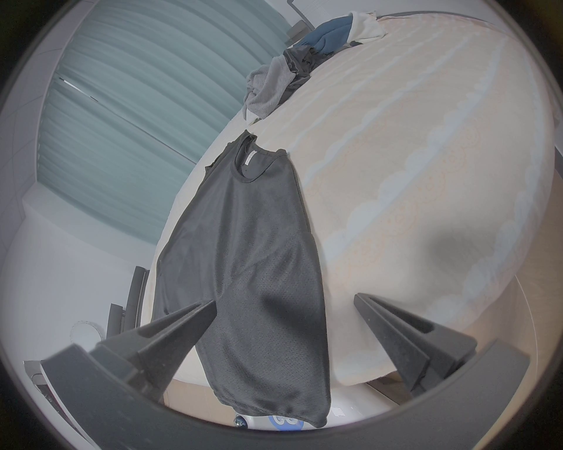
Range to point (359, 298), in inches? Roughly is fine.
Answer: 3
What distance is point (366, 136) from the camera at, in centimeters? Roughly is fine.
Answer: 12
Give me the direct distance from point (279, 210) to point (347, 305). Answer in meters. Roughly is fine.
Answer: 0.10
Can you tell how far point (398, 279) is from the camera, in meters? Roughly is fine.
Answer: 0.07
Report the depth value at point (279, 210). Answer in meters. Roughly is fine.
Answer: 0.15
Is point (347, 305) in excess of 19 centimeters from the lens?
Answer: no
